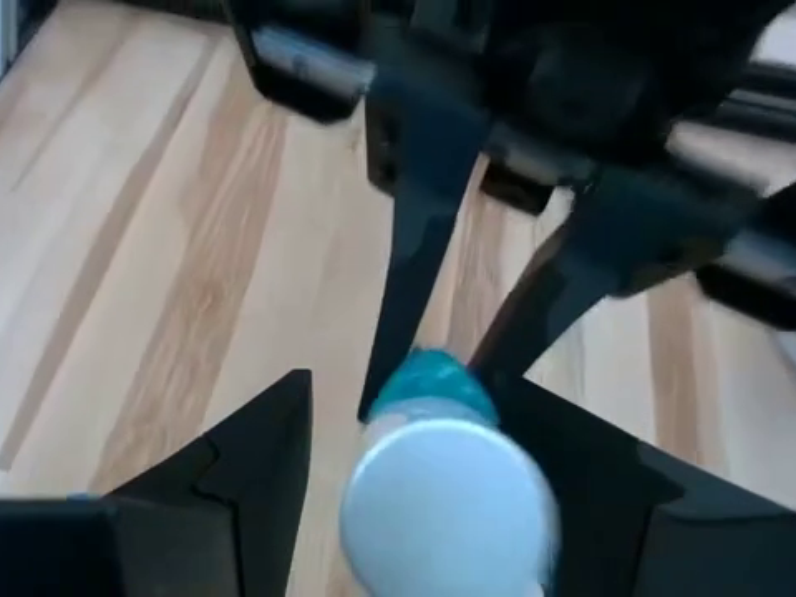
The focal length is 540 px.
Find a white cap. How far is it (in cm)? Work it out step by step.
Pixel: (448, 514)
Endpoints: (342, 508), (554, 508)
Span in the image = 554 - 342 = 212 px
Physical span ≈ 2.3 cm
Distance = focal length × physical span / span in the image = 540 × 2.3 / 212 = 5.9 cm
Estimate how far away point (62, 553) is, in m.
0.04
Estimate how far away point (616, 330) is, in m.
0.35
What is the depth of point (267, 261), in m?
0.36
